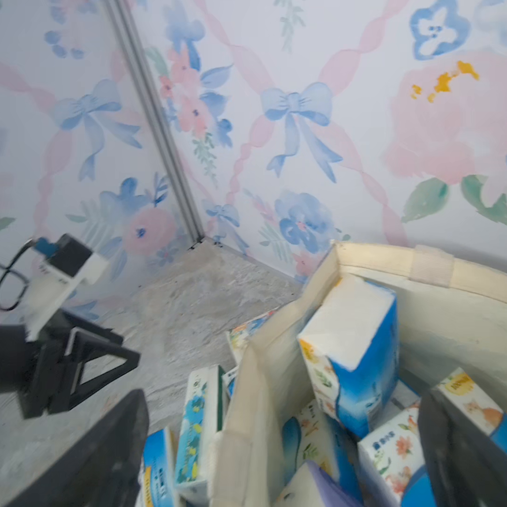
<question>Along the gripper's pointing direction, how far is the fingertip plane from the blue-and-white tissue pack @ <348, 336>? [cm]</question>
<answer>15.9</answer>
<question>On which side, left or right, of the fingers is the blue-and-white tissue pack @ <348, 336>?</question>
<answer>right</answer>
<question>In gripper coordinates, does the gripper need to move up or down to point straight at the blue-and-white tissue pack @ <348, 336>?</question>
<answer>down</answer>
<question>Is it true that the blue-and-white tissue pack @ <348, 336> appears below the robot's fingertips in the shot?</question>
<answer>no</answer>
